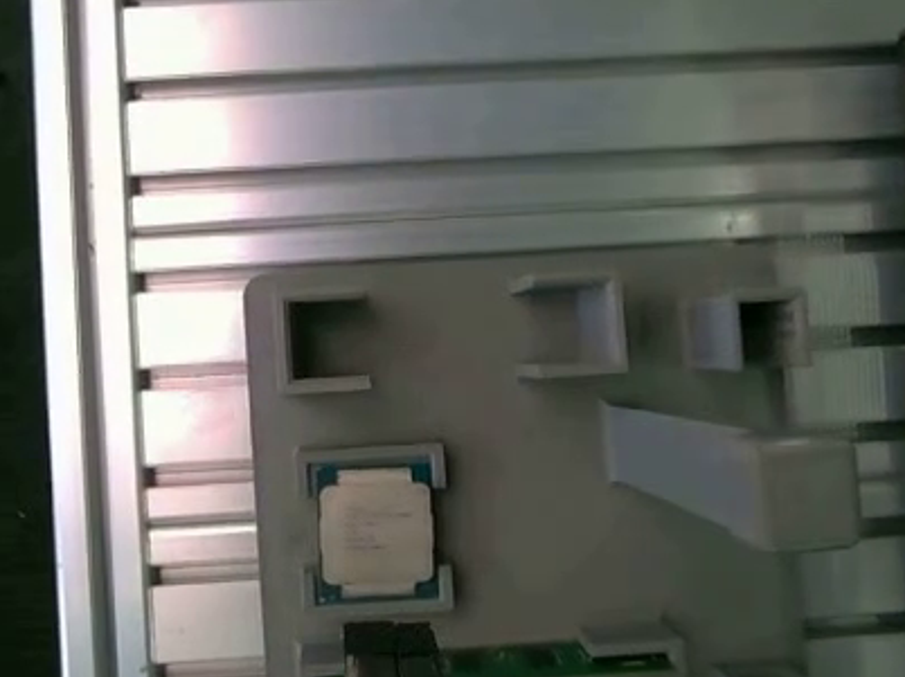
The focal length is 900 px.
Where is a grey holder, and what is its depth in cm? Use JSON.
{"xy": [782, 493], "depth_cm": 22.2}
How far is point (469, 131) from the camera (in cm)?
37.2
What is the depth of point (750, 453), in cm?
22.6
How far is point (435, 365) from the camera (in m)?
0.361
